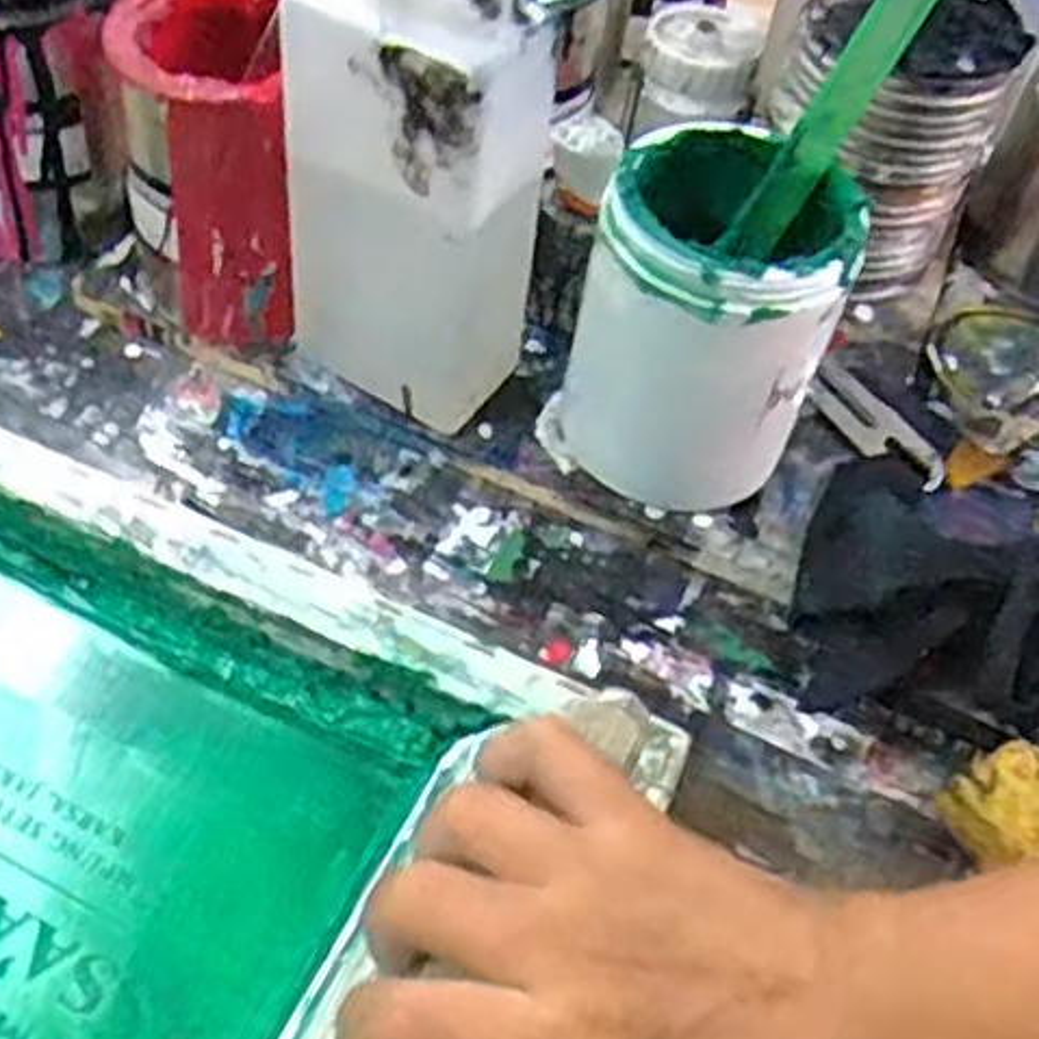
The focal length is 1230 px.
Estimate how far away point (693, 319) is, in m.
0.48
